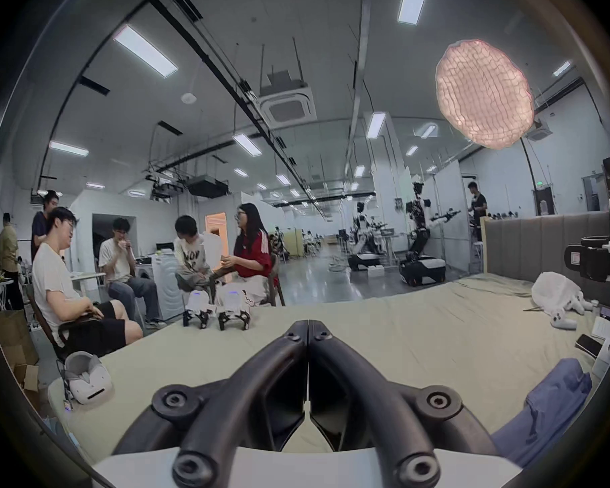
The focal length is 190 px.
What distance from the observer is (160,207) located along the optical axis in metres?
6.170

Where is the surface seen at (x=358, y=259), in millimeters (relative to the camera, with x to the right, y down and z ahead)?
(1189, 336, 4081)

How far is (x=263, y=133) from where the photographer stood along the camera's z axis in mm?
4170

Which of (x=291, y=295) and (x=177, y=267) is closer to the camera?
(x=177, y=267)

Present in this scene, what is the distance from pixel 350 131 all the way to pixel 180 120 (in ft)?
18.342

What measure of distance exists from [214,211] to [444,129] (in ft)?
32.892

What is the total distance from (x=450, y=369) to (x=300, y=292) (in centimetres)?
296.4

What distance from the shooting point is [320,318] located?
0.854 meters

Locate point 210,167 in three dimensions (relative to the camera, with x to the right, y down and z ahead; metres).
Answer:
(-3.815, -3.045, 6.659)

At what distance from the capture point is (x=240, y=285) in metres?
1.385

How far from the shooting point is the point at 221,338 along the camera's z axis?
27.93 inches

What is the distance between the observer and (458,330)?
0.482m

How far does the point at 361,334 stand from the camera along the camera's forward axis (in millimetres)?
646

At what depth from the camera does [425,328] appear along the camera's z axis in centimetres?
57.0

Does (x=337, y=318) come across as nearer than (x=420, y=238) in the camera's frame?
Yes

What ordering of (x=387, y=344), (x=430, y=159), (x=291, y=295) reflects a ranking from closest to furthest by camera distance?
(x=387, y=344), (x=291, y=295), (x=430, y=159)

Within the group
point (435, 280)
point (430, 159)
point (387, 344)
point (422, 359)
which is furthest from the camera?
point (430, 159)

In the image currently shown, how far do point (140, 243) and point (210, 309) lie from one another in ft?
21.944

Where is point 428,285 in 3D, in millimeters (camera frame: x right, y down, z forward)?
(1759, 604, 2312)

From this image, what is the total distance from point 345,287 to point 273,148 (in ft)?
14.069

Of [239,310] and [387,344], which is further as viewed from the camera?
[239,310]

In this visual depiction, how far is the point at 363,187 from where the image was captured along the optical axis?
7.489m

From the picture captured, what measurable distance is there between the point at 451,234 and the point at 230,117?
648.2cm
